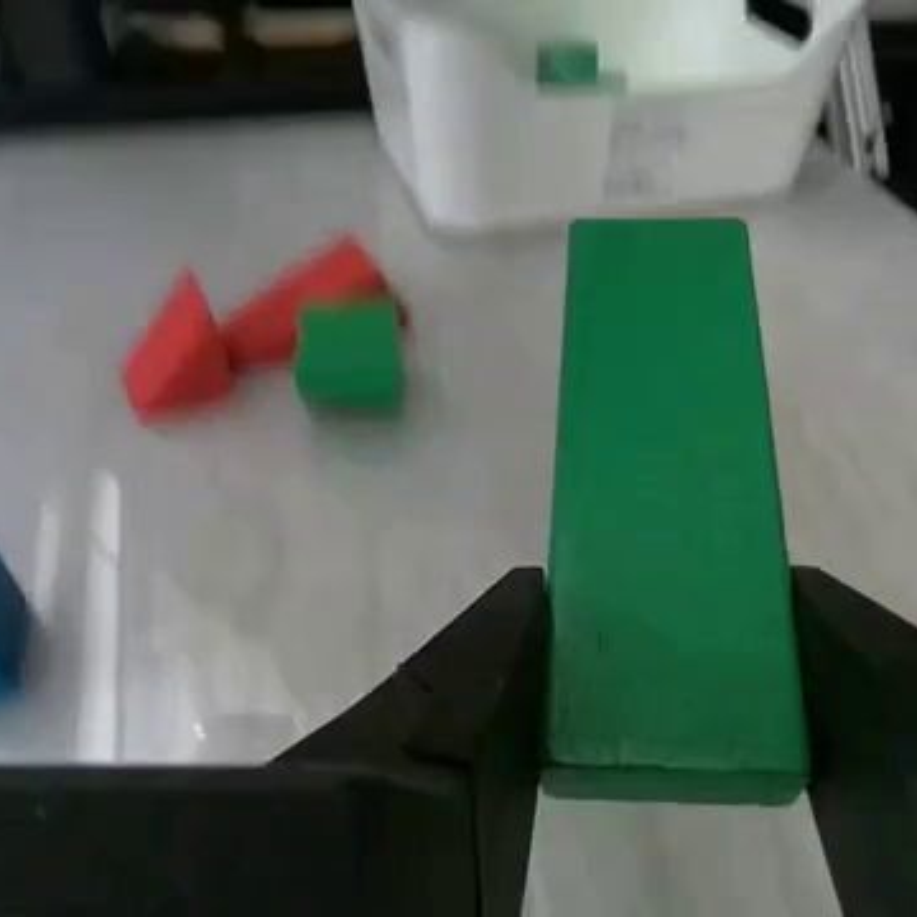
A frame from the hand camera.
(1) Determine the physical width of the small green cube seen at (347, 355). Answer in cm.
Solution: Approx. 3.1 cm
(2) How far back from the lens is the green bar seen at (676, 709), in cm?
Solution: Approx. 8.7 cm
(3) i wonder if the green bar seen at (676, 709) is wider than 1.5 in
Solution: No
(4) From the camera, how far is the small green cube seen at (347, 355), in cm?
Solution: Approx. 24.4 cm
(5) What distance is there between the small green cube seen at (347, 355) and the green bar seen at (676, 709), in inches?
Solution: Approx. 7.2 in
